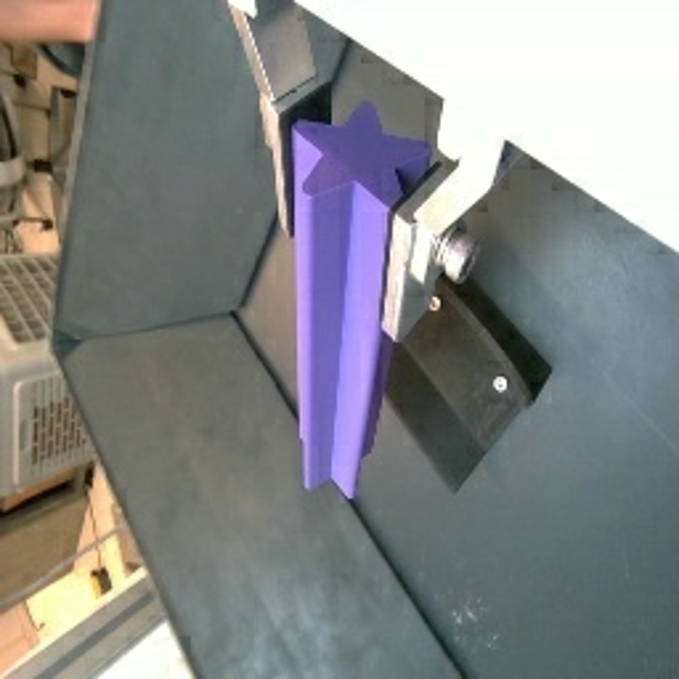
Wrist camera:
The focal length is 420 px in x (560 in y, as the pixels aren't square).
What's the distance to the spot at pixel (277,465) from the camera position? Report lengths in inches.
18.6 in

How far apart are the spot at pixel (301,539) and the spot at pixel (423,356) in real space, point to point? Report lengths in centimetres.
20.2 cm

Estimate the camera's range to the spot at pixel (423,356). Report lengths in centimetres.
38.4 cm

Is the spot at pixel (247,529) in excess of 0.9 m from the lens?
No

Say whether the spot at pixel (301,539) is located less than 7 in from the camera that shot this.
No

